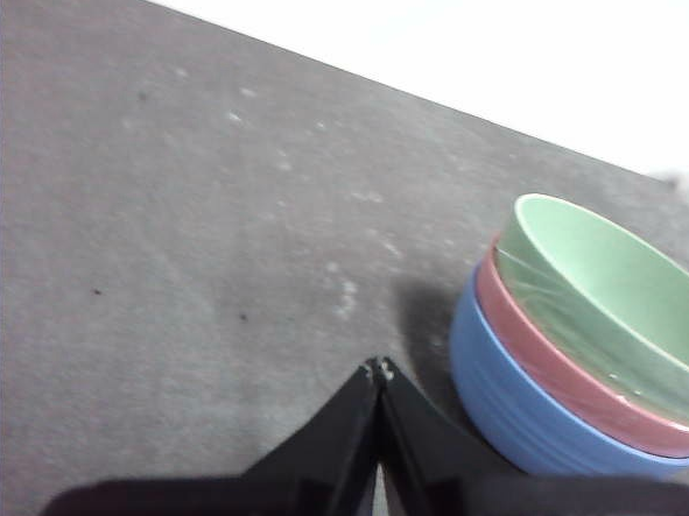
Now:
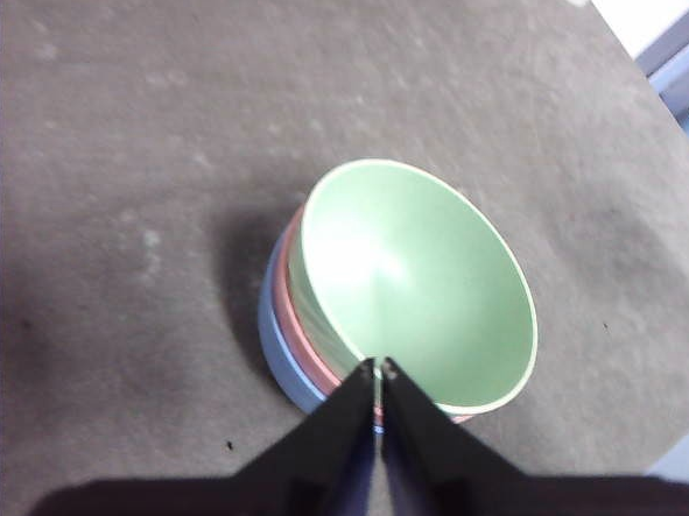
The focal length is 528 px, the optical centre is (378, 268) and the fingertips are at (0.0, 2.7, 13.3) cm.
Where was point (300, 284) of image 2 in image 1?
[524, 272]
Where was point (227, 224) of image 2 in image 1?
[412, 293]
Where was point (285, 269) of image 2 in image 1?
[494, 268]
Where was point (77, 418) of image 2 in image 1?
[274, 399]
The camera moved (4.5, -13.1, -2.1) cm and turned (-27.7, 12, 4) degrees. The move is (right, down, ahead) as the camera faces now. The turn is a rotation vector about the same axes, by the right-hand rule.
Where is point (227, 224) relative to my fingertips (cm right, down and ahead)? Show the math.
In image 1: (412, 293)
Lens distortion: small
Corrected for the turn = (412, 293) rotated by (27.7, -12, -4) degrees = (288, 21)
Disparity in y = 21 - 224 = -203 px
Pixels from centre = 21 - 268 = -247 px
Depth = (focal length * move down - pixels from centre * move ahead) / disparity = (528 * (-13.1) - (-247) * (-2.1)) / (-203) = (-6916.8 - 518.7) / (-203) = -7435.5 / (-203) = 36.6 cm
Right of the camera = (x - centre x) * depth / focal length = (227 - 378) * 36.6 / 528 = -10.5 cm
Down from the camera = (y - centre y) * depth / focal length = (224 - 268) * 36.6 / 528 = -3.1 cm
From the fingertips = (right, down, depth) - fingertips = (-10.5, -3.1, 36.6) - (0.0, 2.7, 13.3) = (-10.5, -5.8, 23.3) cm
Between the fingers? no
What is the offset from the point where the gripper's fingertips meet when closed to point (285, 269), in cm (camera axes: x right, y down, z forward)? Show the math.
In image 1: (494, 268)
Lens distortion: small
Corrected for the turn = (494, 268) rotated by (27.7, -12, -4) degrees = (377, -12)
Disparity in y = -12 - 269 = -281 px
Pixels from centre = -12 - 268 = -280 px
Depth = (focal length * move down - pixels from centre * move ahead) / disparity = (528 * (-13.1) - (-280) * (-2.1)) / (-281) = (-6916.8 - 588) / (-281) = -7504.8 / (-281) = 26.7 cm
Right of the camera = (x - centre x) * depth / focal length = (285 - 378) * 26.7 / 528 = -4.7 cm
Down from the camera = (y - centre y) * depth / focal length = (269 - 268) * 26.7 / 528 = 0.1 cm
From the fingertips = (right, down, depth) - fingertips = (-4.7, 0.1, 26.7) - (0.0, 2.7, 13.3) = (-4.7, -2.6, 13.4) cm
Between the fingers? no
